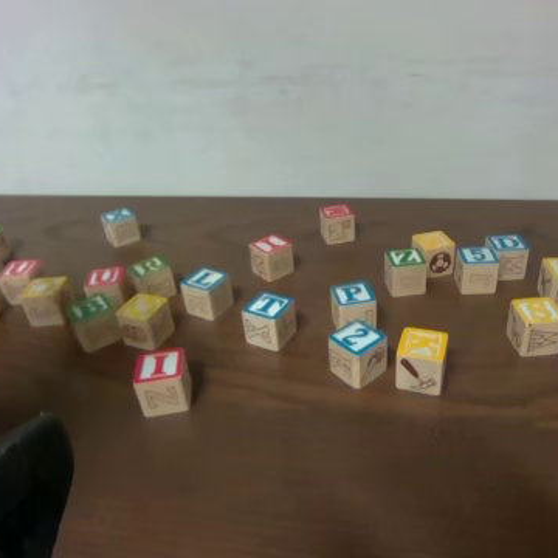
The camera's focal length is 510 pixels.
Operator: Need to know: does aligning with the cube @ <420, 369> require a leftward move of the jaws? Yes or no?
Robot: No
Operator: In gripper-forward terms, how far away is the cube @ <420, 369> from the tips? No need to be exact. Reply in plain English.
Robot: Approximately 8 inches.
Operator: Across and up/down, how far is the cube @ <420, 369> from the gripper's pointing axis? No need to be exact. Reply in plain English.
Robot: Go 3 inches right and 5 inches down.
